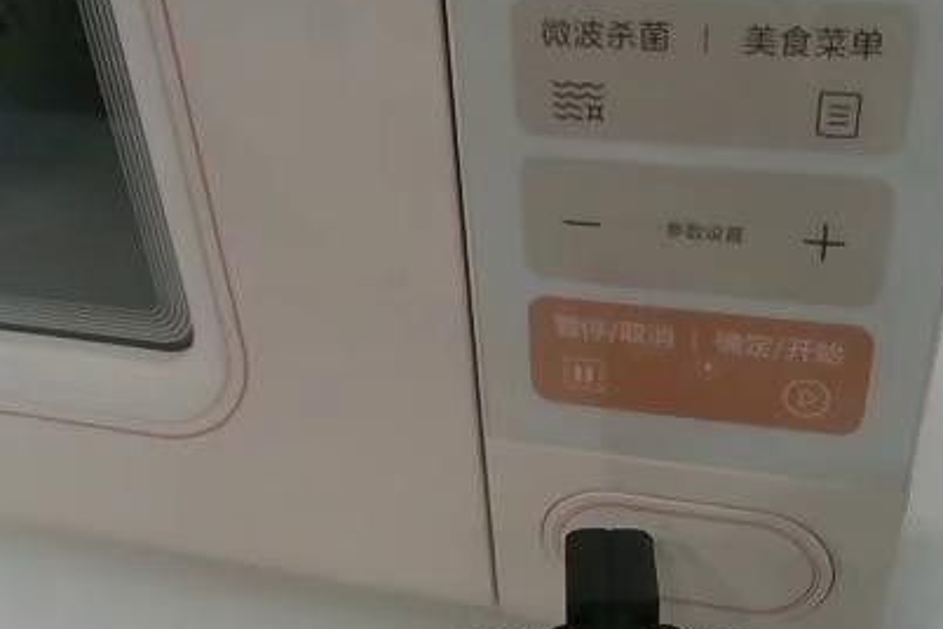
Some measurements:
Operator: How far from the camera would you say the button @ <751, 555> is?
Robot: ~17.7 centimetres
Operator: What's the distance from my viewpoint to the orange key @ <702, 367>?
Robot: ~15.8 centimetres
